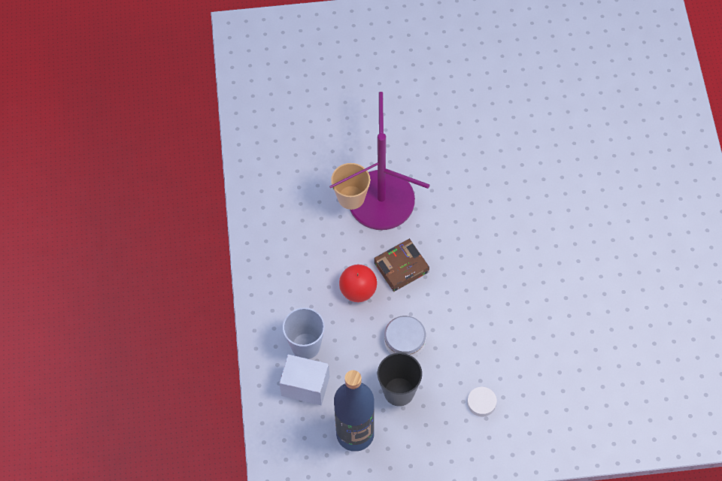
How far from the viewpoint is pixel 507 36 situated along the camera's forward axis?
342.1 centimetres

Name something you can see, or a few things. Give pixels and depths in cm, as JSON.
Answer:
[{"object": "cup", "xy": [352, 186], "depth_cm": 314.8}]

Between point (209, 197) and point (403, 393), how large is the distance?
153.3 centimetres

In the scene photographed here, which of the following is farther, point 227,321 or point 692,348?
point 227,321

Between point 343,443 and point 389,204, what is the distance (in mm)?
548

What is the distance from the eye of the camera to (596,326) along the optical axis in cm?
309.7

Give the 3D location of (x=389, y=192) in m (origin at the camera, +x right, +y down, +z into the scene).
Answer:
(0.060, -0.104, 3.228)

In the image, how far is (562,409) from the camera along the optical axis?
3016 millimetres

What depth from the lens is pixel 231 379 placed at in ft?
13.311

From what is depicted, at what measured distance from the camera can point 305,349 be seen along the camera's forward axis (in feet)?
9.849

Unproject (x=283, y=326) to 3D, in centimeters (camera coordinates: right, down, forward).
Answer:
(-15.5, 17.1, 299.5)

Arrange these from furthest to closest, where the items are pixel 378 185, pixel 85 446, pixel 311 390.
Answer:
pixel 85 446 > pixel 378 185 > pixel 311 390

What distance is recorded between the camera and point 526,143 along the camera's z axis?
3294mm

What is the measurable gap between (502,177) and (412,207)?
21.0 cm

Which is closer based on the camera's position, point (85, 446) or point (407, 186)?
point (407, 186)

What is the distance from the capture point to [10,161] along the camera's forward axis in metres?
4.370

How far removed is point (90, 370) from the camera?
4.073m

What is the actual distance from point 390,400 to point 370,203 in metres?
0.457
